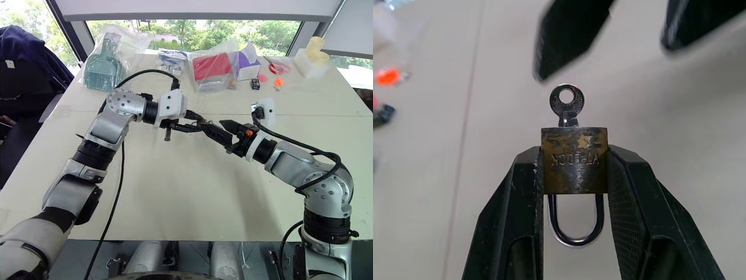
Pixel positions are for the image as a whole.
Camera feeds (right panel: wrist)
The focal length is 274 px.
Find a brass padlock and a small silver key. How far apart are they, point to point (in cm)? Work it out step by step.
Brass padlock: pixel (574, 160), depth ≈ 9.7 cm
Small silver key: pixel (567, 104), depth ≈ 10.7 cm
Difference across the image ≈ 2.1 cm
Depth difference = 10.7 - 9.7 = 1.0 cm
Total distance = √(difference across the image² + depth difference²) = √(2.1² + 1.0²) = 2.3 cm
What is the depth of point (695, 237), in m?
0.06
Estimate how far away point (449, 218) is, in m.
0.25
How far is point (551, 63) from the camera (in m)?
0.12
